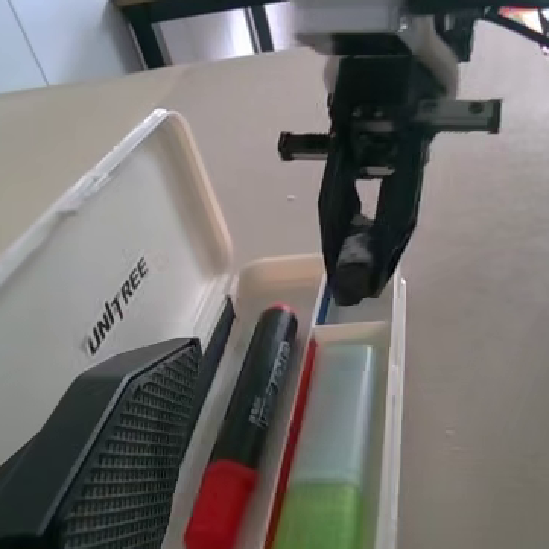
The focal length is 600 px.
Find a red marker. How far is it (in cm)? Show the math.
Location: (241, 431)
Edge pixels: (221, 427), (264, 441)
Apparent size = sqrt((264 - 221)**2 + (441 - 427)**2) = 45 px
Real size ~ 1.7 cm
Distance = focal length * real size / apparent size = 600 * 1.7 / 45 = 22.7 cm
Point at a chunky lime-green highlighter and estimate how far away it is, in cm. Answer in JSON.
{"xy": [327, 470], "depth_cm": 20.7}
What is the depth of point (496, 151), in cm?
41.8
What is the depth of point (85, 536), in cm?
6.2
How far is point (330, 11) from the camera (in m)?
0.196
